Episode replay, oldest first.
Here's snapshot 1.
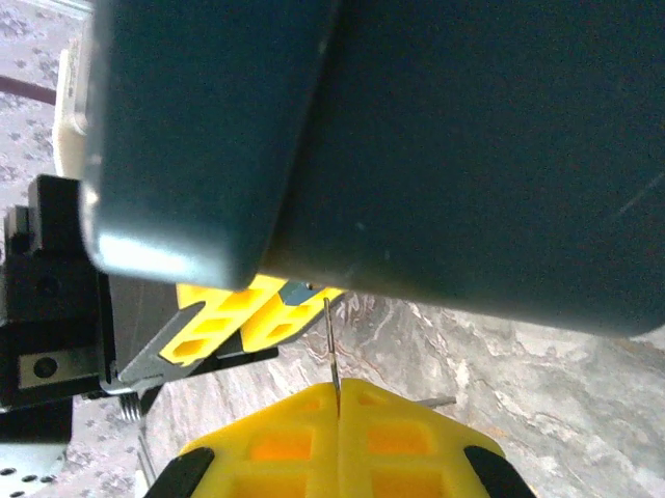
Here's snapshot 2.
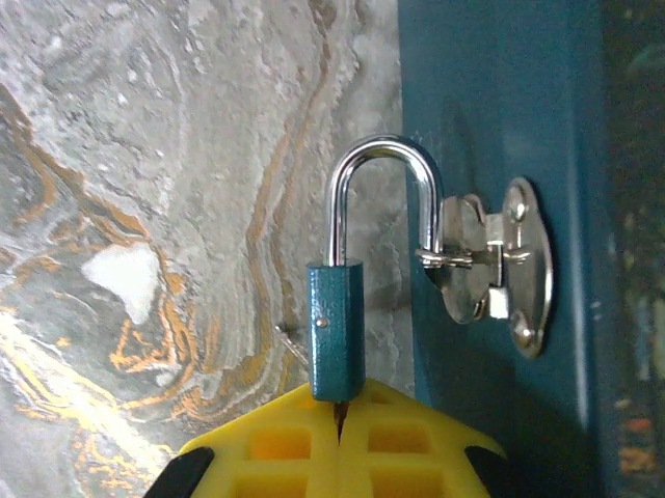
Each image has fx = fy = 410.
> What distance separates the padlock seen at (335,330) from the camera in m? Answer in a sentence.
Along the camera's viewing axis, the padlock seen at (335,330) is 0.073 m out.
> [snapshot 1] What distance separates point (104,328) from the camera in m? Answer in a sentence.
The distance from the camera to point (104,328) is 0.124 m.
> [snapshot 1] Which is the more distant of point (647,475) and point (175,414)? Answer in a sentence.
Of point (647,475) and point (175,414), the one sitting further away is point (175,414).
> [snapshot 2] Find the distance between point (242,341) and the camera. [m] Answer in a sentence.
Point (242,341) sits 0.111 m from the camera.
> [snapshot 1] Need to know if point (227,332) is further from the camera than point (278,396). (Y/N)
N
